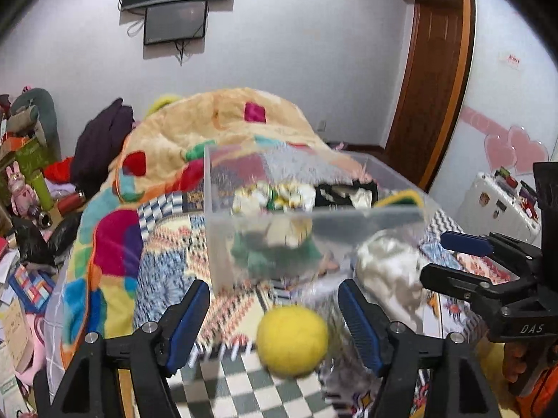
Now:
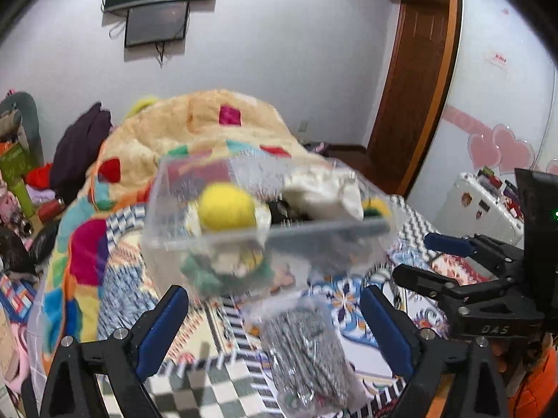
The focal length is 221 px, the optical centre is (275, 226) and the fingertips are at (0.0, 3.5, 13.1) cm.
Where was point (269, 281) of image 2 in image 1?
[316, 266]
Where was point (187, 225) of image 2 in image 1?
[236, 207]
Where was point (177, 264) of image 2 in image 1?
[229, 247]
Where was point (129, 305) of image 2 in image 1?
[174, 289]
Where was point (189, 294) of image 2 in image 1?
[236, 279]
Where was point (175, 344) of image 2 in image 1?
[228, 327]
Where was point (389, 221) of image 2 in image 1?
[422, 211]
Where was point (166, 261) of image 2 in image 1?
[222, 241]
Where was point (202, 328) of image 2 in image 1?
[254, 310]
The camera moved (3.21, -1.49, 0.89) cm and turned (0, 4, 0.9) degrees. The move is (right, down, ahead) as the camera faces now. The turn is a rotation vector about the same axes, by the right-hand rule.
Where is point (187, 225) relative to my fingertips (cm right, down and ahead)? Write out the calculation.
In image 1: (236, 207)
Lens distortion: too large to triangulate
Depth by eye ≈ 18.9 cm
Right of the camera ≈ -7.9 cm
Down from the camera ≈ -0.1 cm
Offset = (right, down, depth) − fingertips = (-7.9, -0.1, 18.9) − (0.0, 3.5, 13.1) = (-7.9, -3.6, 5.8) cm
Between the fingers? no
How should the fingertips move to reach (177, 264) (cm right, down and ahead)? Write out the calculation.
In image 1: (229, 247)
Lens distortion: too large to triangulate
Depth by eye ≈ 14.1 cm
Right of the camera ≈ -6.8 cm
Down from the camera ≈ 2.7 cm
Offset = (right, down, depth) − fingertips = (-6.8, 2.7, 14.1) − (0.0, 3.5, 13.1) = (-6.8, -0.8, 1.0) cm
Between the fingers? no
